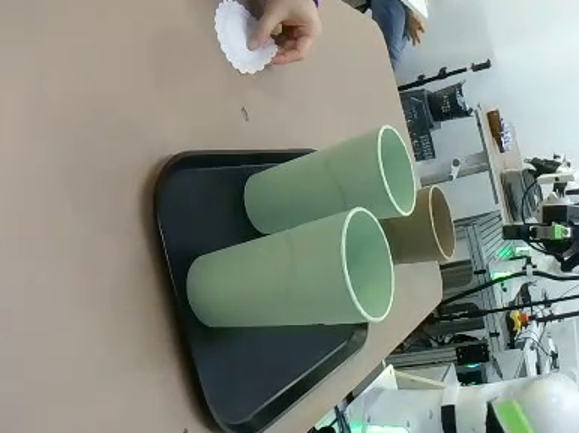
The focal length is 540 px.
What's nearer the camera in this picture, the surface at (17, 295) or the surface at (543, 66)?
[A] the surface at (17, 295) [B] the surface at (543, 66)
[A]
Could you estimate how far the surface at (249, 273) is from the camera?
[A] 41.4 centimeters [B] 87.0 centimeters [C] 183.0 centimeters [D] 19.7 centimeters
[A]
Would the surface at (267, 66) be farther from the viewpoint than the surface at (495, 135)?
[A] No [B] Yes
[A]
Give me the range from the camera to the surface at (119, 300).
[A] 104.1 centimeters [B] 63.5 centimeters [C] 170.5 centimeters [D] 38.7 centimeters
[D]
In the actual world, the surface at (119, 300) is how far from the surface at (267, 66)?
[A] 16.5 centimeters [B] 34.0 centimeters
[B]
